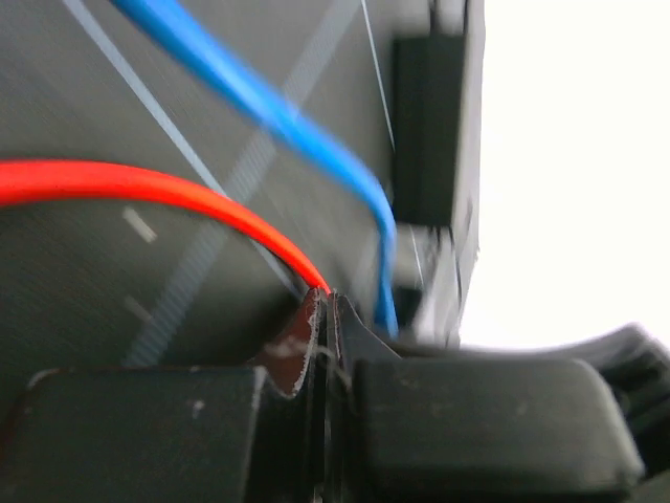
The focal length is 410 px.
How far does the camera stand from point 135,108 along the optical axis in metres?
0.080

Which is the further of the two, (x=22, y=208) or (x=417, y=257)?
(x=417, y=257)

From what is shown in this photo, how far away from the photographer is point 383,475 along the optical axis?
0.099ft

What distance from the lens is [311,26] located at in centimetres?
13.2

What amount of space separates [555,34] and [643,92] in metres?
0.122

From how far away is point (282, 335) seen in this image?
10.2cm

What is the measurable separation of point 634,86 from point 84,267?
561 millimetres

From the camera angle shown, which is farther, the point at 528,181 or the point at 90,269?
the point at 528,181

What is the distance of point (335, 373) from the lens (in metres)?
0.078

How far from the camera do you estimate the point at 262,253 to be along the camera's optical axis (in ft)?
0.419

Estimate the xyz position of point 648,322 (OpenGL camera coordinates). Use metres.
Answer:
(0.546, -0.120, -0.710)

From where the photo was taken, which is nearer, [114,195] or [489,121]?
[114,195]

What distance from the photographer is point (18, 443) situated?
1.18 inches

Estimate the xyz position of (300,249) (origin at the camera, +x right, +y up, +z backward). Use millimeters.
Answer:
(-13, 1, -150)

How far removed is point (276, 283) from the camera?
0.454ft

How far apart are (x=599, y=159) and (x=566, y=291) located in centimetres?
32.3

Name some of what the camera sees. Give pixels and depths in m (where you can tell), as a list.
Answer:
- red cable (157, 189)
- black box (429, 126): 0.207 m

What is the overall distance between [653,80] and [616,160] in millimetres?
122
